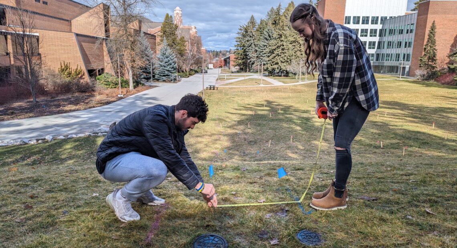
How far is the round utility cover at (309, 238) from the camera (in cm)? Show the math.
Edges: (295, 234), (322, 242)
Physical span ≈ 24.2 cm
Apparent span = √((322 − 295)² + (242 − 234)²) = 28 px
Focal length ≈ 290 px
Distance = focal length × physical span ÷ apparent span = 290 × 24.2 ÷ 28 = 250.6 cm
